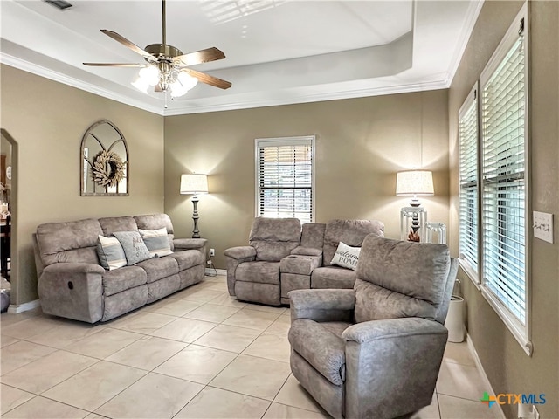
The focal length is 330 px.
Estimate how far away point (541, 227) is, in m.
1.346
